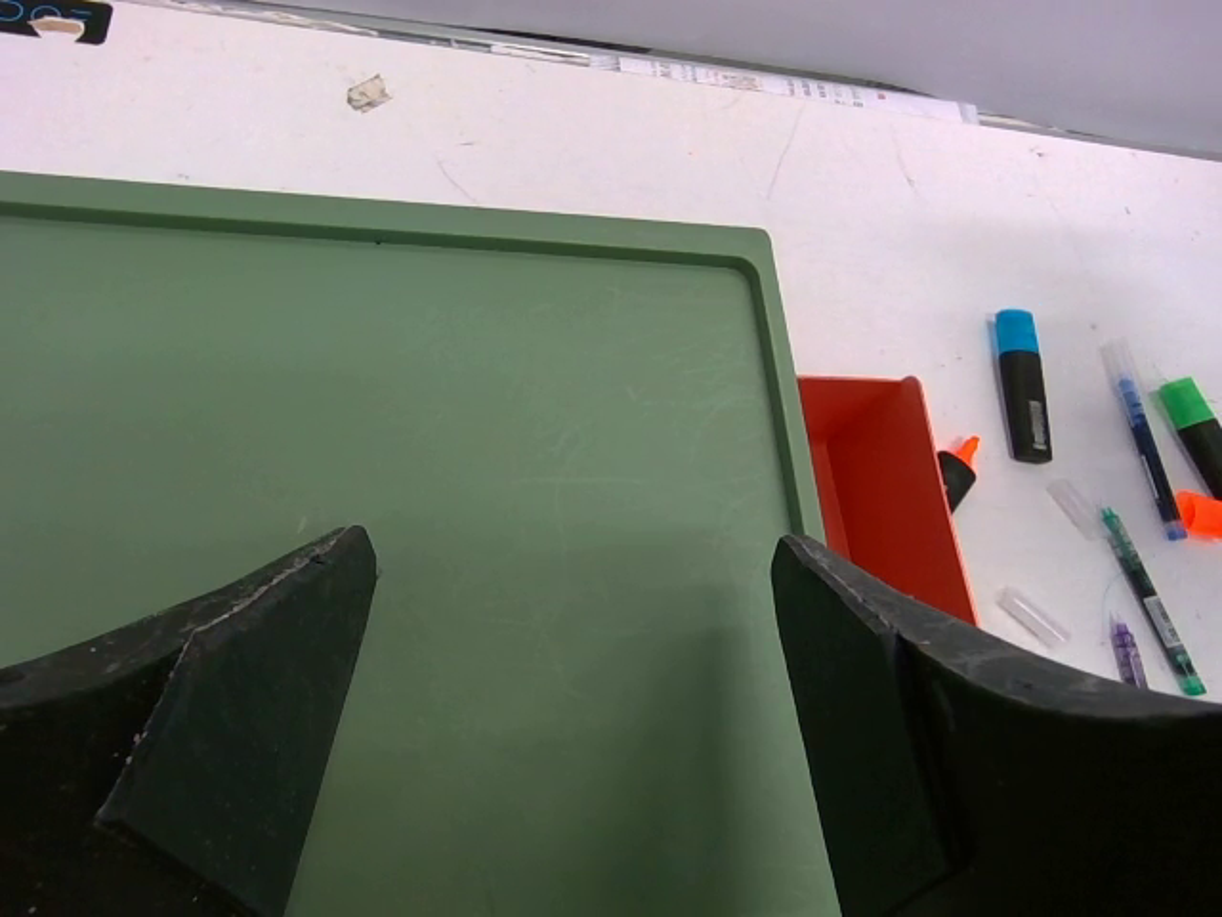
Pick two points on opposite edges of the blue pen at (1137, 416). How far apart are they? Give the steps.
Physical size: about 14.2 cm
Edge pixels: (1112, 343), (1181, 538)
Size in the image = sqrt((1181 - 1112)^2 + (538 - 343)^2) = 207 px
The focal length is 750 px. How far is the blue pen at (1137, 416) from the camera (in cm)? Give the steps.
Depth = focal length * physical size / size in the image = 750 * 14.2 / 207 = 51.4 cm
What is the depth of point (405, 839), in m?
0.14
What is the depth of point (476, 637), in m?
0.15
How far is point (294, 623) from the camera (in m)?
0.12
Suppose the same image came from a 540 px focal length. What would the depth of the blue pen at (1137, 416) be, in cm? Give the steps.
Depth = focal length * physical size / size in the image = 540 * 14.2 / 207 = 37.0 cm
